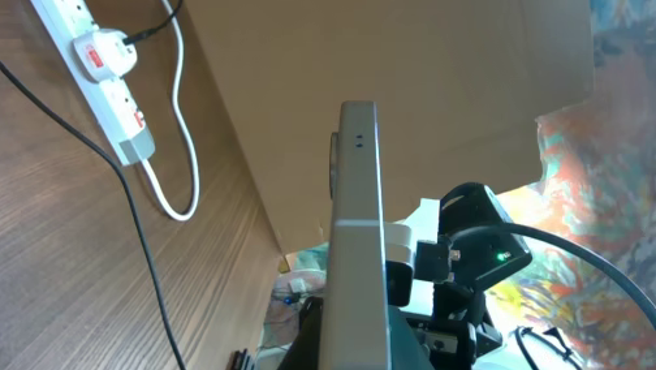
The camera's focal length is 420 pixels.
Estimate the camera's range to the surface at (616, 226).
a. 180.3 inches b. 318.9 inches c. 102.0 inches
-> c. 102.0 inches
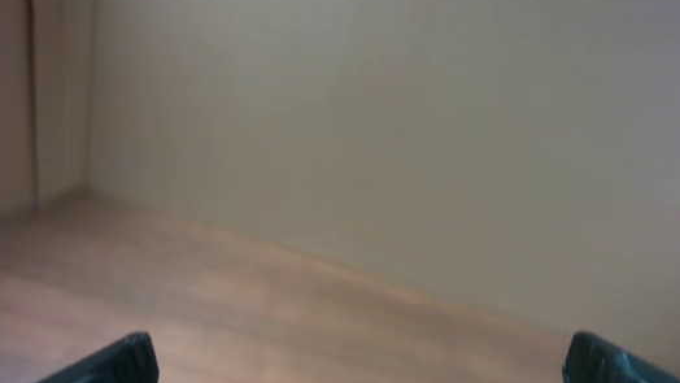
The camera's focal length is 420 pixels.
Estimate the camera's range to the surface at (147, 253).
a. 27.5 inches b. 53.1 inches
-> a. 27.5 inches
